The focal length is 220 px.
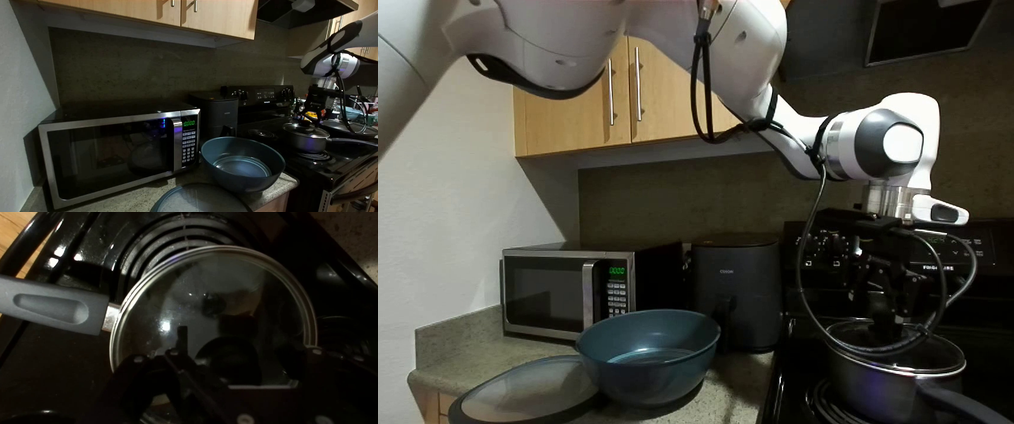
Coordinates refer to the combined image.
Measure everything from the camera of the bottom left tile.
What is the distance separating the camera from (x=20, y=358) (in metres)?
0.281

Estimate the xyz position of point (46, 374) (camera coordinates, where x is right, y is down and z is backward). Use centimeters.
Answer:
(-18.5, 7.4, -29.2)

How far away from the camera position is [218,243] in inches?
10.52

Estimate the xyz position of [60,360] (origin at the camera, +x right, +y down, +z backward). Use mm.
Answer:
(-167, 56, -290)

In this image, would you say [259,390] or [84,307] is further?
[84,307]

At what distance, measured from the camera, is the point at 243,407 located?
2.91 inches

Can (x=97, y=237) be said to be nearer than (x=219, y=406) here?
No

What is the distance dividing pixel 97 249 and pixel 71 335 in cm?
11.2

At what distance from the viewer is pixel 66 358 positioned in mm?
290

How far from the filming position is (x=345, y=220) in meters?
0.337

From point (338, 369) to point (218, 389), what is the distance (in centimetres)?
6.8

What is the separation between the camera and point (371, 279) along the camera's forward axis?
314 mm

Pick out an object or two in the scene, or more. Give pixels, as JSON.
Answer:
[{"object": "lid", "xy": [184, 286]}, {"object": "dark knob", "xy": [228, 359]}]

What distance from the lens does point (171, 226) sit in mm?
253

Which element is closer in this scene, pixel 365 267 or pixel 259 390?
pixel 259 390

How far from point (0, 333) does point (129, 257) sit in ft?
0.580

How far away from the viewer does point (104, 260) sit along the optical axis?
10.34 inches

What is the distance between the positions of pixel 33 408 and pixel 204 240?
0.316 metres
